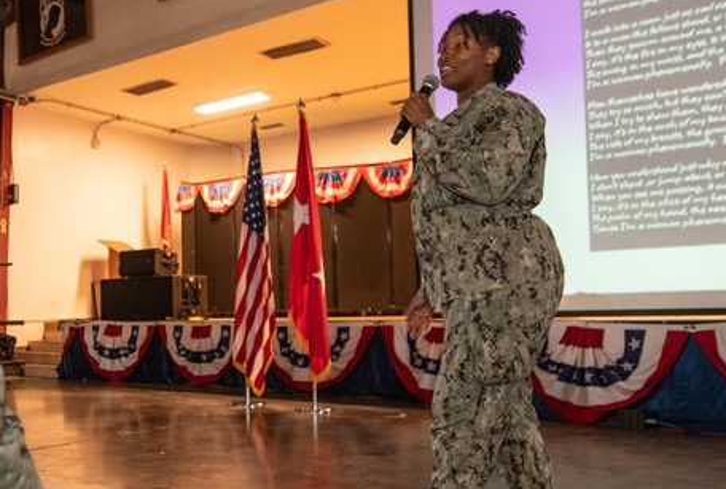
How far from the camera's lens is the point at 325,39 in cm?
677

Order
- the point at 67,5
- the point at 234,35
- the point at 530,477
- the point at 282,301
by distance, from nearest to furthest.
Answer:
the point at 530,477, the point at 234,35, the point at 67,5, the point at 282,301

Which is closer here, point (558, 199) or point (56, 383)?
point (558, 199)

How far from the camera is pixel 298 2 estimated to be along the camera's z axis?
20.1ft

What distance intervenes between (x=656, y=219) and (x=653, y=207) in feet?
0.19

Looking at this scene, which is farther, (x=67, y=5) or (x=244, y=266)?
(x=67, y=5)

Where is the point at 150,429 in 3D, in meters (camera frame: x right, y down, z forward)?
(-1.31, 1.14, 4.48)

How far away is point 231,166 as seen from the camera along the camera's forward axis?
10.9 metres

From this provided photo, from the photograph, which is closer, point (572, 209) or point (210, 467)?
point (210, 467)

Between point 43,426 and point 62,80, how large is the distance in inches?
183

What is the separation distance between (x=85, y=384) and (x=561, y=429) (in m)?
5.21

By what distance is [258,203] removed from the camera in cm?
507

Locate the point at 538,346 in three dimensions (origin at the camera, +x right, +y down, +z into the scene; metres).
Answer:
(0.44, 0.26, 1.84)

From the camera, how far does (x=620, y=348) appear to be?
4.04 metres

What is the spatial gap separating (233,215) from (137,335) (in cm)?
343

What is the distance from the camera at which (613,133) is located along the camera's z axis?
12.4 feet

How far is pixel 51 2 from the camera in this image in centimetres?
818

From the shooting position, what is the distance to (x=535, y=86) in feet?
13.3

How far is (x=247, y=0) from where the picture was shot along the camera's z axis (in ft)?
21.3

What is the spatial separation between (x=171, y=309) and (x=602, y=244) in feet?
16.5

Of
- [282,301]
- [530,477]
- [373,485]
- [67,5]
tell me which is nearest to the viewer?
[530,477]

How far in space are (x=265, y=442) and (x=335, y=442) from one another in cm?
39

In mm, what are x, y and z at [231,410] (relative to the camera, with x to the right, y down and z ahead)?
(-952, 1204, 5279)
